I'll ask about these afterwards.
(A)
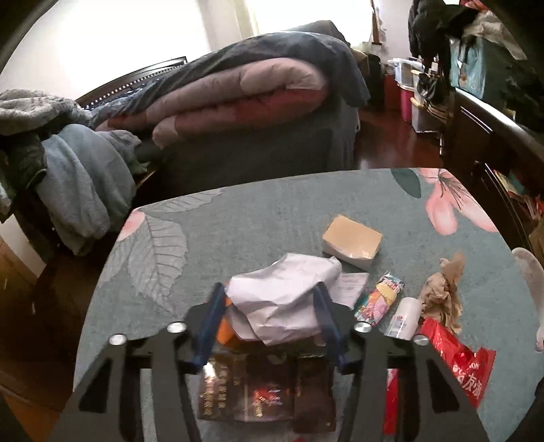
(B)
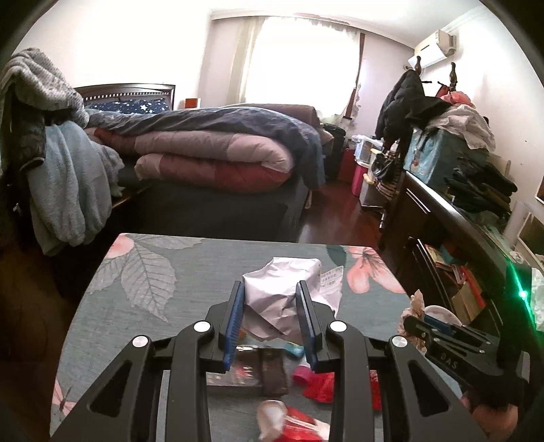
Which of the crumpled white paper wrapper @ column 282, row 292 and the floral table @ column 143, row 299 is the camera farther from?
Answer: The floral table sits farther back.
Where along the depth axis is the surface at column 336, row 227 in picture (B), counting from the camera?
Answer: I'd estimate 1659 millimetres.
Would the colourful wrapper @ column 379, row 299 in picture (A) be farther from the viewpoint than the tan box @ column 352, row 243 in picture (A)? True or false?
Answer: False.
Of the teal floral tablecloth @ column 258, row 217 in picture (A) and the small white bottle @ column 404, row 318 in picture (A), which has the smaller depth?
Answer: The small white bottle is nearer the lens.
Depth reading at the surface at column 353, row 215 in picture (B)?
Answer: I'd estimate 1913 millimetres.
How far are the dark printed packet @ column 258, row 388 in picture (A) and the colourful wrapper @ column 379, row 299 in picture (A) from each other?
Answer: 111 millimetres or so.
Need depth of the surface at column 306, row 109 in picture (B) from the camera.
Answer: Its depth is about 615 millimetres.
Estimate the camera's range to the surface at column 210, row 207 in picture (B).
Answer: The camera is 620 millimetres from the surface at column 210, row 207 in picture (B).
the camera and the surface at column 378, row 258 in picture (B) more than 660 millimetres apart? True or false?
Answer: False.
